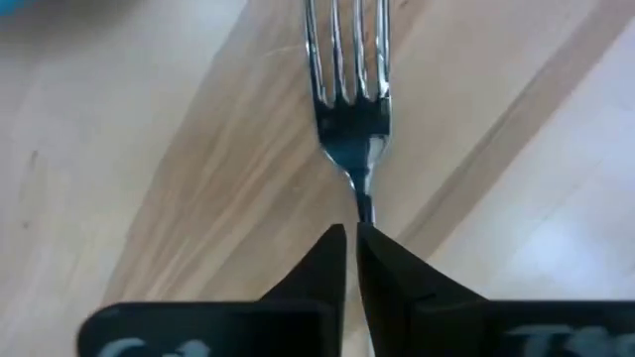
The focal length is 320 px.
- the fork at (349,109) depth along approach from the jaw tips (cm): 0.6
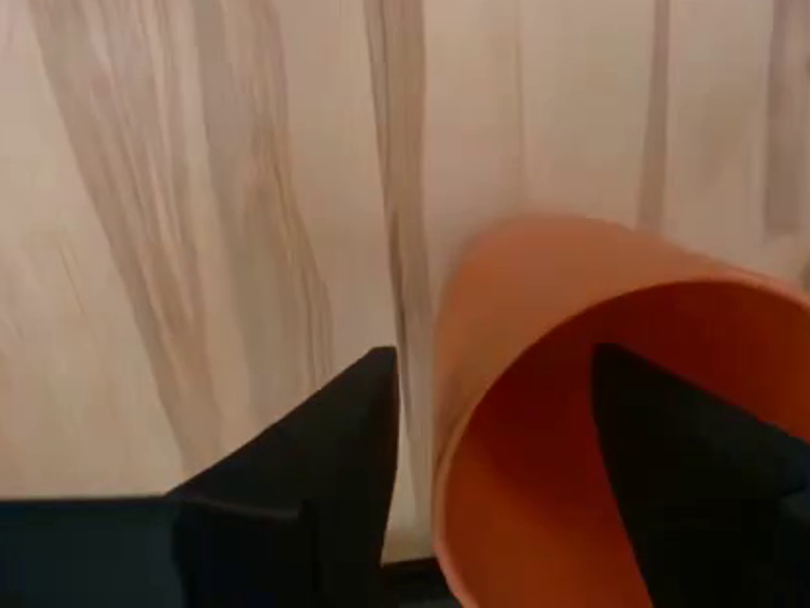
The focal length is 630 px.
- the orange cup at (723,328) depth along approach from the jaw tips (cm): 2.4
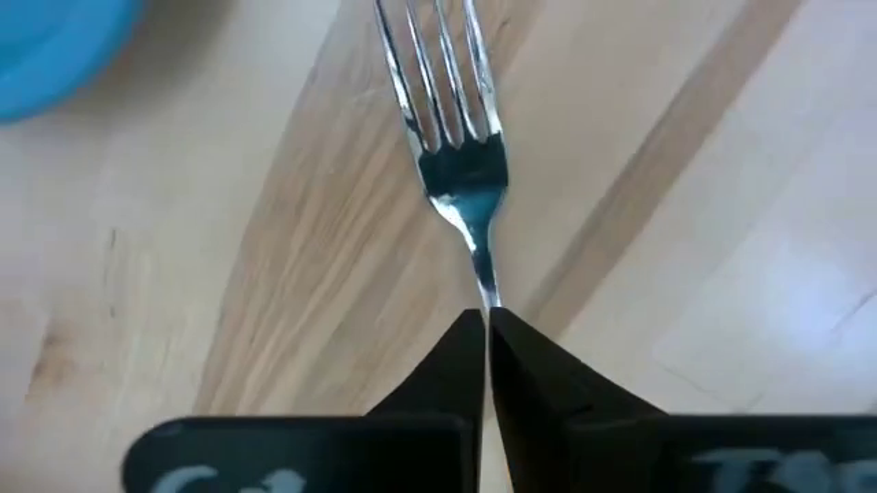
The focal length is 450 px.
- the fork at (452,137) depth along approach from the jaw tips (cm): 2.2
